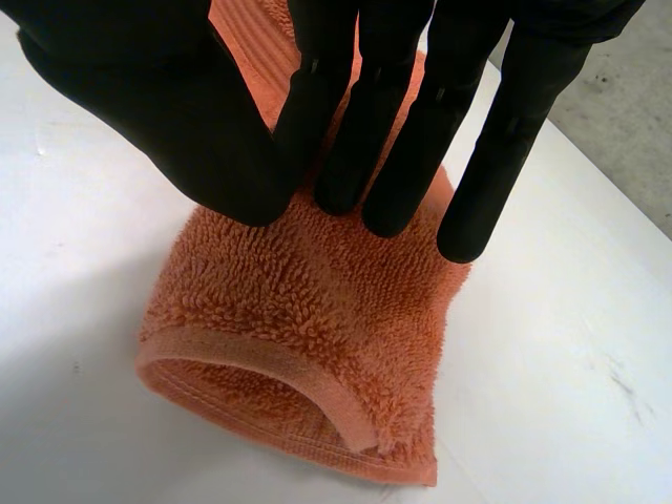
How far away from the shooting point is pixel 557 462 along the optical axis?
0.685 ft

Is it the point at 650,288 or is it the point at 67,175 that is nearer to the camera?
the point at 67,175

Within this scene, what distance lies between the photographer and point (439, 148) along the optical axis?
0.128 metres

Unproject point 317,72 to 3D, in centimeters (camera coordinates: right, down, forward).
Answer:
(-0.5, -5.5, 12.9)

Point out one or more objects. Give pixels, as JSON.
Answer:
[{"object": "towel", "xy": [305, 347]}]

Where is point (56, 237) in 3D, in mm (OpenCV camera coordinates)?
(-102, -4, 151)

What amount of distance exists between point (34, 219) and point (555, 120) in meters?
0.627

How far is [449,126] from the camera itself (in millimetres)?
128

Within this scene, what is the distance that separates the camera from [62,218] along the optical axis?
0.157 metres

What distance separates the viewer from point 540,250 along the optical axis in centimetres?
31.8

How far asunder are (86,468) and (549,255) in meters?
0.320

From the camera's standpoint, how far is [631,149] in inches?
20.88

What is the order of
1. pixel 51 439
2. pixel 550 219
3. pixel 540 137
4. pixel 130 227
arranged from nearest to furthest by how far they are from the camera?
pixel 51 439 < pixel 130 227 < pixel 550 219 < pixel 540 137

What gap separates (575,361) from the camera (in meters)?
0.258

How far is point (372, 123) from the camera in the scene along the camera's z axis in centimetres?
12.8

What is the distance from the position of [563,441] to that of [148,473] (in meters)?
0.205

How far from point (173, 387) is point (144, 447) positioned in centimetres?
1.9

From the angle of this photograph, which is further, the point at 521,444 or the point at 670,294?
the point at 670,294
